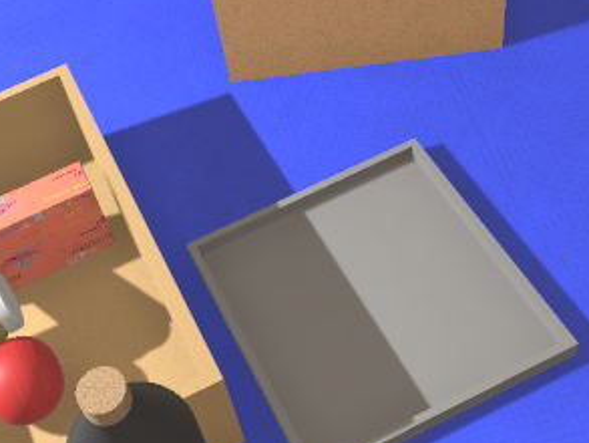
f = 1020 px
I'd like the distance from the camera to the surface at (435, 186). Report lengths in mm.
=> About 1030 millimetres
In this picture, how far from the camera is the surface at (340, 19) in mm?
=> About 1077 millimetres
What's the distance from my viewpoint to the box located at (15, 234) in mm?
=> About 952 millimetres
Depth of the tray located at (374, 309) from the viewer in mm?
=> About 958 millimetres
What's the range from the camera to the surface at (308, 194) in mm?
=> About 1019 millimetres
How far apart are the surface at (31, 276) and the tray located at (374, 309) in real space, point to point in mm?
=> About 340 millimetres
